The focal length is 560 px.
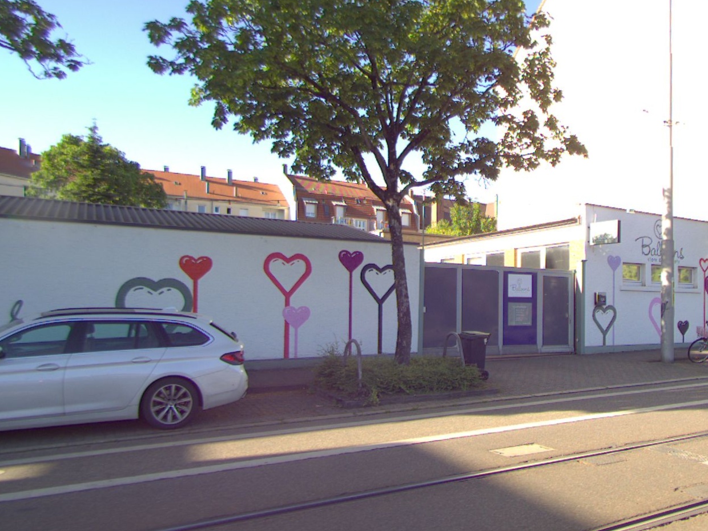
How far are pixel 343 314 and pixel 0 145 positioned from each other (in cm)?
6489

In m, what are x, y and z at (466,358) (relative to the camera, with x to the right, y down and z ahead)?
(2.22, 1.75, 10.86)

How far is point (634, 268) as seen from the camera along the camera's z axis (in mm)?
17077

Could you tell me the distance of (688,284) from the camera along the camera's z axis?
17848 mm

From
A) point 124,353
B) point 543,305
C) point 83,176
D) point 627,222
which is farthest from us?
point 83,176

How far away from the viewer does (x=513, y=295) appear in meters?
15.0

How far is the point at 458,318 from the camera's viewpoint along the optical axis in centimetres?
1420

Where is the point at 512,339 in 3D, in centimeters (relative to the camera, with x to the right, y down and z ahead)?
(432, 194, 1489)

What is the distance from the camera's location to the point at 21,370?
22.5 ft

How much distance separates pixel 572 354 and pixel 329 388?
27.2ft

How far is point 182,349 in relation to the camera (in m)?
7.63

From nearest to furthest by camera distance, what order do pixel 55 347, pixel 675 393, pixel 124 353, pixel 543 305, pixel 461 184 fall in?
pixel 124 353, pixel 55 347, pixel 675 393, pixel 461 184, pixel 543 305

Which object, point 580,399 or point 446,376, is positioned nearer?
point 580,399

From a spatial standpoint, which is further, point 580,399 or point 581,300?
point 581,300

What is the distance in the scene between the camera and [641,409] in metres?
7.57

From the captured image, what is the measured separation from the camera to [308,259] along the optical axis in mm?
12274

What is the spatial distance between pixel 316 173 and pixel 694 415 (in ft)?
26.2

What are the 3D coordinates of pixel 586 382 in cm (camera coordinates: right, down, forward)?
(462, 224, 1069)

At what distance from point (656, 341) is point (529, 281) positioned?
5513 millimetres

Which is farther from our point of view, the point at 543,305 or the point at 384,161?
the point at 543,305

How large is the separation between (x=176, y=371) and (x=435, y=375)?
4.38 meters

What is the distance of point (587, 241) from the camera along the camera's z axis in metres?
15.8

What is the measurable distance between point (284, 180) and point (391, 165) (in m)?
66.6
